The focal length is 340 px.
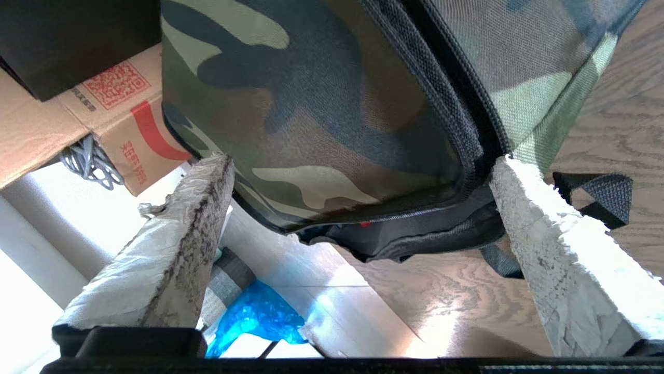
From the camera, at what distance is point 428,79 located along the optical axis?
0.409ft

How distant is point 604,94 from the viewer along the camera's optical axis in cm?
23.3

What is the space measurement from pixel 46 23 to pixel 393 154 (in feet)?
1.173

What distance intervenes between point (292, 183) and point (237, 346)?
201.5 cm

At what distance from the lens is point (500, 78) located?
133 millimetres

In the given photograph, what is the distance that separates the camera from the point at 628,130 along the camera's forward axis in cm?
23.6

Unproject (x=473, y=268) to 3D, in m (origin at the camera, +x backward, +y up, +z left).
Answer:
(-0.461, -0.108, -0.193)

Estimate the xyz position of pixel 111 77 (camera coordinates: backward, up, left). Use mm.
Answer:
(-433, 148, 290)

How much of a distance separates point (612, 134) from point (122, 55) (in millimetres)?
531

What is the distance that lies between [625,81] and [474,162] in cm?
16.8

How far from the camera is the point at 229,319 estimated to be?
1.908 m

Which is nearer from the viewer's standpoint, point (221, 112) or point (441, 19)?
point (441, 19)

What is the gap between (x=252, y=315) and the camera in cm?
188.2

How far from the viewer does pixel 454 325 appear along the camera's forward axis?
610mm

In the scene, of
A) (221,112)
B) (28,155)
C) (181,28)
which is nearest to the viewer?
(181,28)

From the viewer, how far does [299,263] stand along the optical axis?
1.066 metres

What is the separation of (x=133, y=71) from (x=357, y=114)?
41.3 cm

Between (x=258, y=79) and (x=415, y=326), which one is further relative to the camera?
(x=415, y=326)

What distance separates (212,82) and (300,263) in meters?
0.880

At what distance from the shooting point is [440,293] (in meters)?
0.571

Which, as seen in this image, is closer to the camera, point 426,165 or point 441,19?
point 441,19

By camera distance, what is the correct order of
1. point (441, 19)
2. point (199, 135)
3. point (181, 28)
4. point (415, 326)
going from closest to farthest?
point (441, 19) < point (181, 28) < point (199, 135) < point (415, 326)

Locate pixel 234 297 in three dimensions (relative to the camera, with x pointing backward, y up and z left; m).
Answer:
(-1.906, -0.608, 0.563)
